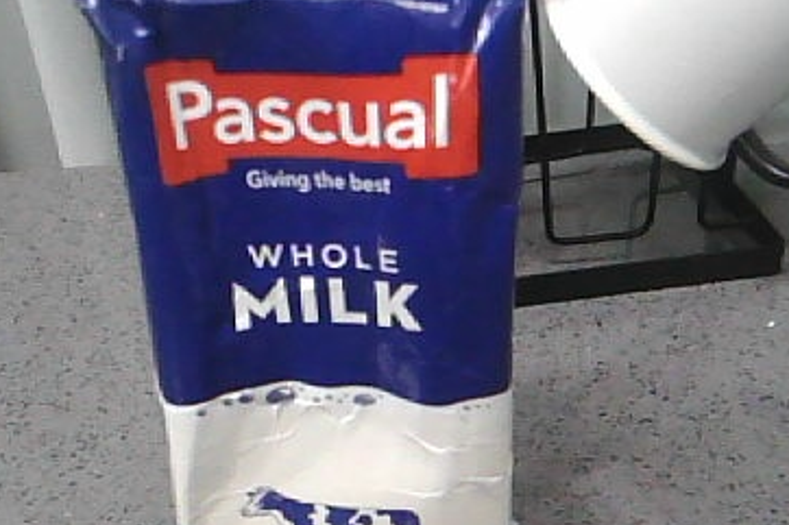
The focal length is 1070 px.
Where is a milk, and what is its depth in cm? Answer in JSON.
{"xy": [319, 114], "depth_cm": 17.8}
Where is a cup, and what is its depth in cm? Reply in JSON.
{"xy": [698, 16], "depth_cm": 34.7}
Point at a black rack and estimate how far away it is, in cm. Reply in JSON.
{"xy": [742, 245], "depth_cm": 44.7}
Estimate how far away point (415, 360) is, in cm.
20.3
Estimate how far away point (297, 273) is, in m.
0.196
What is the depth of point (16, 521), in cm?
35.2
